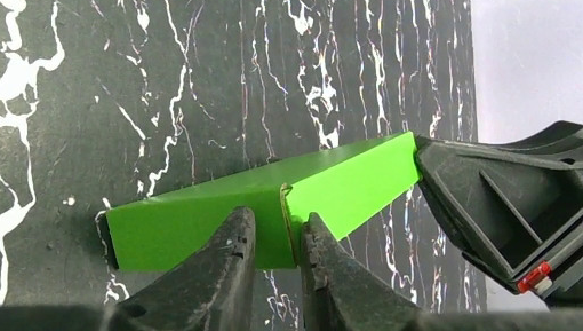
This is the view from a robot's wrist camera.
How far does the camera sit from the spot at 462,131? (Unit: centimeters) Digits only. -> 67.8
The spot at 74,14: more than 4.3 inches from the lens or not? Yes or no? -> yes
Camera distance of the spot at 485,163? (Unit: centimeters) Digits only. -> 25.0
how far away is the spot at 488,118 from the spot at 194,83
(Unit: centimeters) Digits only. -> 67.0
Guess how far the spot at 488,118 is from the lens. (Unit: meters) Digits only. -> 0.793
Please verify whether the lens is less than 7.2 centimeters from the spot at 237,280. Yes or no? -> no
